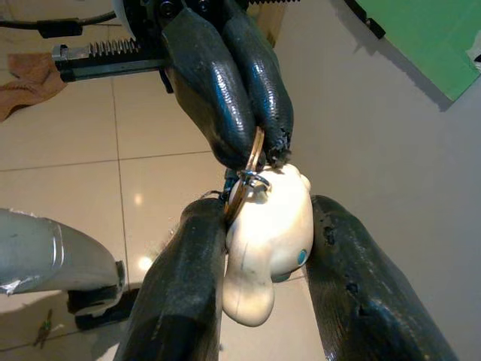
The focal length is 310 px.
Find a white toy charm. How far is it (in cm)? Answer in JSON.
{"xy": [270, 241], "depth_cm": 7.4}
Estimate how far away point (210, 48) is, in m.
0.09
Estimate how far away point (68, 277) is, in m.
0.41
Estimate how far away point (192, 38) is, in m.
0.09
